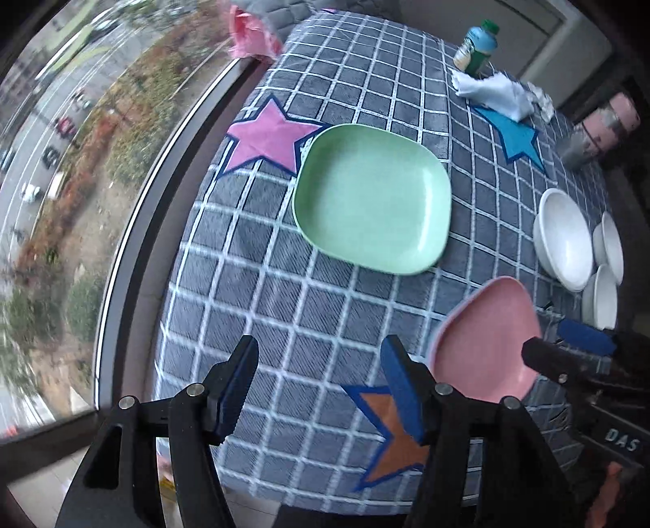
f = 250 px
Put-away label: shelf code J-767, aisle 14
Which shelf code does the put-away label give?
J-767
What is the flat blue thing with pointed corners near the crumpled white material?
It is a blue star-shaped piece with a darker blue edge, lying on the tablecloth.
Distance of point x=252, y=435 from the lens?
That's 18.2 cm.
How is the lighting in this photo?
Soft daylight, fairly even
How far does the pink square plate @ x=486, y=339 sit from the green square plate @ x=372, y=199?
Around 17.2 cm.
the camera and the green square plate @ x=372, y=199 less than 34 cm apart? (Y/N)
Y
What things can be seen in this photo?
A table with a checked cloth holds a green plate, a pink plate, white bowls, star-shaped pieces, a crumpled white tissue or cloth and a bottle, with black gripper jaws in front and a window at the left.
